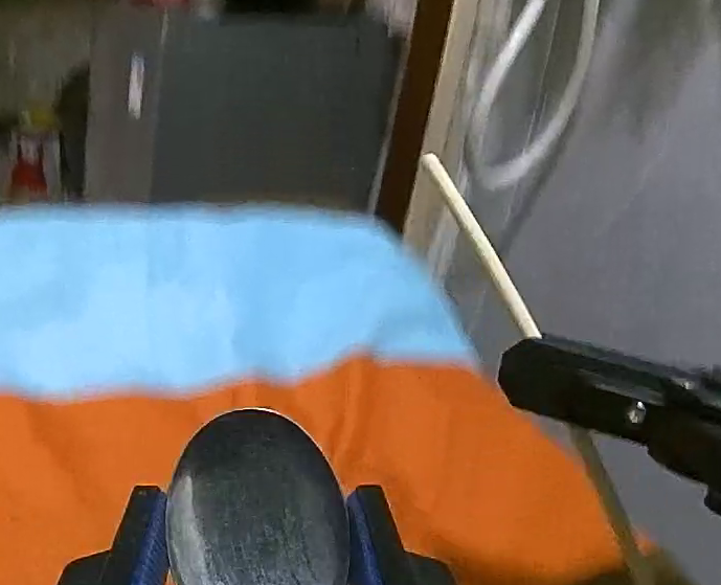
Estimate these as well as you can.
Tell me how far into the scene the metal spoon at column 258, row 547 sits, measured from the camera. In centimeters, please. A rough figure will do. 11 cm
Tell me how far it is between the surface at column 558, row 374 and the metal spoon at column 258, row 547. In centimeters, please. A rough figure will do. 9 cm
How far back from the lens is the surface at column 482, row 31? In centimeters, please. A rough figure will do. 84 cm
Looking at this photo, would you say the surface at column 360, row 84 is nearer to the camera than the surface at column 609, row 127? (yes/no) no
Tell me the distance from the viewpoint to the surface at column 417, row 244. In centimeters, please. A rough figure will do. 101 cm
